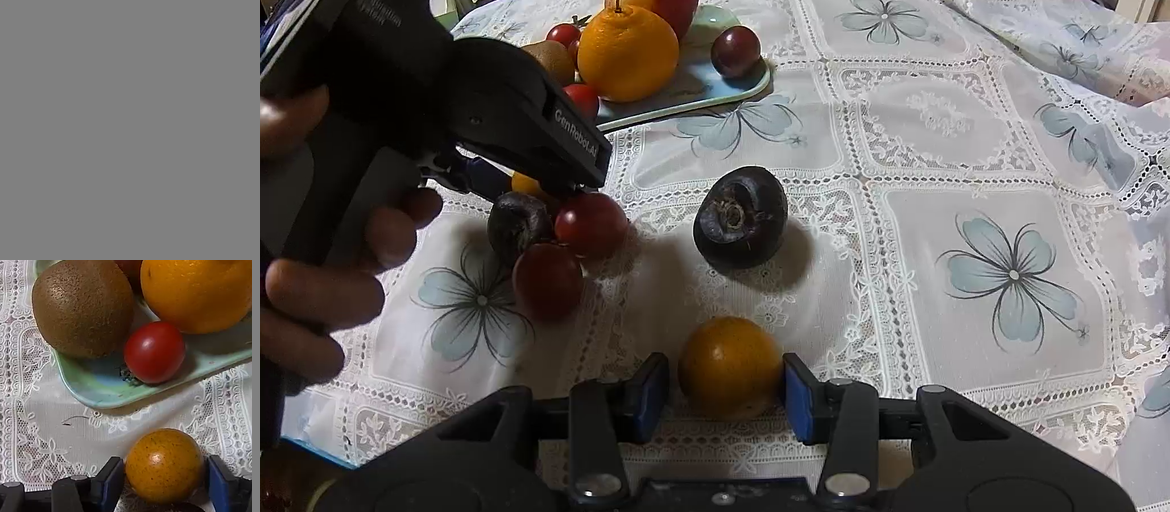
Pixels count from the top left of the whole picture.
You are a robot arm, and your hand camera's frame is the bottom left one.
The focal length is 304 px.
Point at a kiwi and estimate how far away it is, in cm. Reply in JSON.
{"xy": [83, 304], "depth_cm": 15.1}
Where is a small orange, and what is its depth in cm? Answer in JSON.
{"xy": [164, 465], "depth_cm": 13.1}
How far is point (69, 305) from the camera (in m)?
0.15
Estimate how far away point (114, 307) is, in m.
0.16
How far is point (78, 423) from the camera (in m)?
0.16
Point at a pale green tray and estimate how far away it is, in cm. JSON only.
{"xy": [102, 392], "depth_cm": 17.1}
